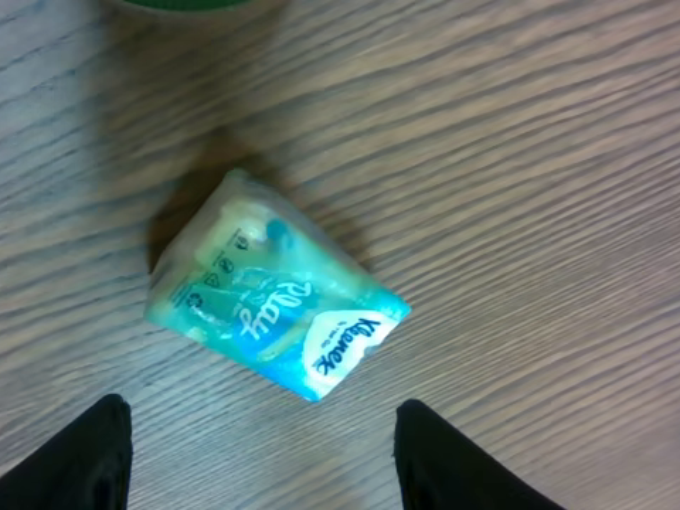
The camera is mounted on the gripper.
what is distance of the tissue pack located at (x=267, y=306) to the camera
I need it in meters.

~0.144 m

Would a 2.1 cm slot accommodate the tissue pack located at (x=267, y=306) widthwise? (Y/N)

N

